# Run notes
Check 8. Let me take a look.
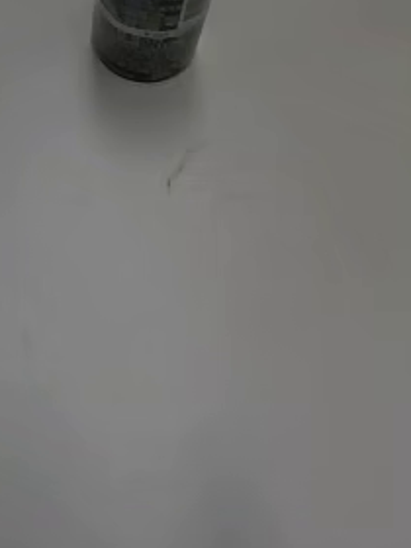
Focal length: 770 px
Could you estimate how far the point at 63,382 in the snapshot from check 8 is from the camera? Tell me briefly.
Depth: 32.0 cm.
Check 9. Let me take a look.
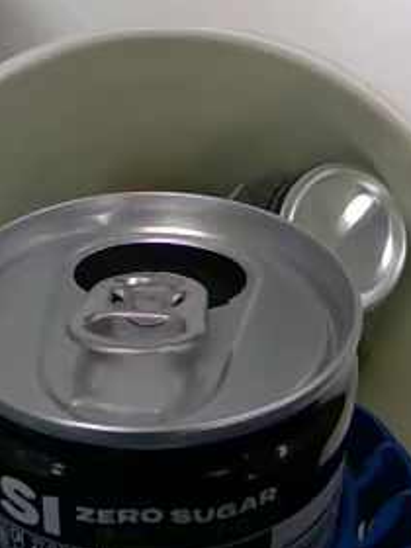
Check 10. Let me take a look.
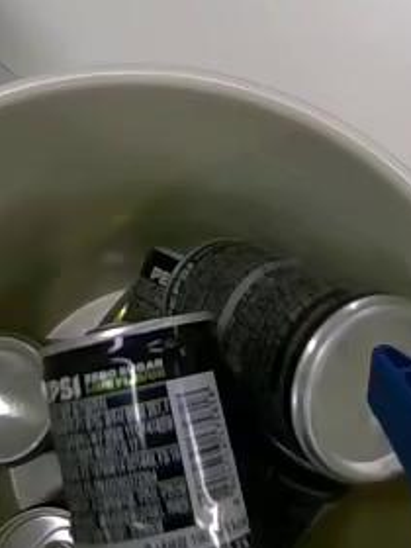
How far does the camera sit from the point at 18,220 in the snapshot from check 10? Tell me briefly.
27.7 cm or so.
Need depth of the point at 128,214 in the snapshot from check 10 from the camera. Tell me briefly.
The depth is 31.3 cm.
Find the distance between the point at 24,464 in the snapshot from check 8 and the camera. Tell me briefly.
Close to 31.1 cm.
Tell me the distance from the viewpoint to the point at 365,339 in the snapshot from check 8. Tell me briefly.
It's roughly 35.1 cm from the lens.
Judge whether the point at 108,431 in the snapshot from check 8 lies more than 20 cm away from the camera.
yep
